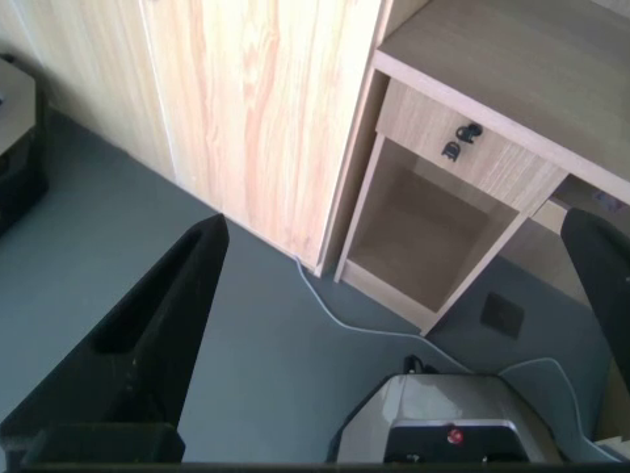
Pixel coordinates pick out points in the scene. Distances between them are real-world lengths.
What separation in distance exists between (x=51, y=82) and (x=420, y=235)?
3.173 ft

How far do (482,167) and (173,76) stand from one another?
1.906 ft

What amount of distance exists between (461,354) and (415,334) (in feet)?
0.385

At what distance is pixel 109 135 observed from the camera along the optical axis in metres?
1.120

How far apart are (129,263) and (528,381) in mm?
983

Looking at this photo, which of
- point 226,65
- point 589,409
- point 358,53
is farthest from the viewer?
point 589,409

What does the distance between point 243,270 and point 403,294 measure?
0.394 metres

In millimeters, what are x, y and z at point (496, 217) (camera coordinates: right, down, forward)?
(352, -36, 807)

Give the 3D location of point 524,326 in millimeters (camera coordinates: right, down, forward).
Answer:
(531, 229, 1047)

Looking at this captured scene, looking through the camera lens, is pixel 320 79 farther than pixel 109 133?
No

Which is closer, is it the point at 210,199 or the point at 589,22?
the point at 589,22

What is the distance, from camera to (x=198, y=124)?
882 millimetres

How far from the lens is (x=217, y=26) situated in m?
0.688

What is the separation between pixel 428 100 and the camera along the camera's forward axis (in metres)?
0.580

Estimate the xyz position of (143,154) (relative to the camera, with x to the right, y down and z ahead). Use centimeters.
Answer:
(-41.8, -20.0, 109.6)

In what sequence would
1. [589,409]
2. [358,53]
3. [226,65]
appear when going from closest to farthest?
[358,53]
[226,65]
[589,409]

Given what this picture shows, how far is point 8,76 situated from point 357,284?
0.932 m

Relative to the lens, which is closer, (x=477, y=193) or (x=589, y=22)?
(x=589, y=22)

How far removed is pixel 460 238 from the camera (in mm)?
1057

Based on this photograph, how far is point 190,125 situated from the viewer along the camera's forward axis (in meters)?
0.899

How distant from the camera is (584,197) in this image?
0.590 meters

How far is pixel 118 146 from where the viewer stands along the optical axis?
1.133 metres

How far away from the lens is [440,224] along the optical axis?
1073 mm
